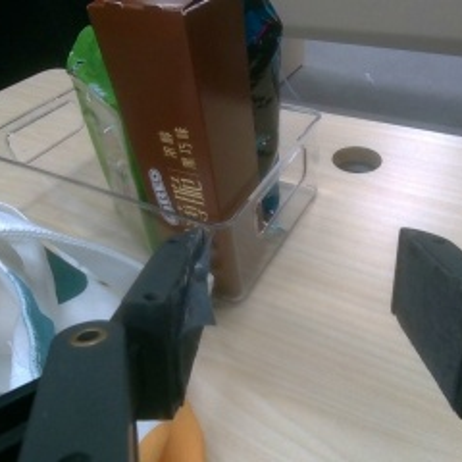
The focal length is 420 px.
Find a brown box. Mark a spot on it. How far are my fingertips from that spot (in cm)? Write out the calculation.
Where the fingertips would meet: at (296, 256), depth ≈ 11.2 cm
Brown box: at (172, 43), depth ≈ 18.4 cm
Forward = object depth - fingertip depth = 18.4 - 11.2 = 7.2 cm
Right of the fingertips ≈ -4.9 cm
Down from the fingertips ≈ -9.0 cm
Distance = √(forward² + right² + down²) = √(7.2² + (-4.9)² + (-9.0)²) = 12.5 cm
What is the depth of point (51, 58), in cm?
142.1
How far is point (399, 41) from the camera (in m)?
1.40
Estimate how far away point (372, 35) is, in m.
1.43
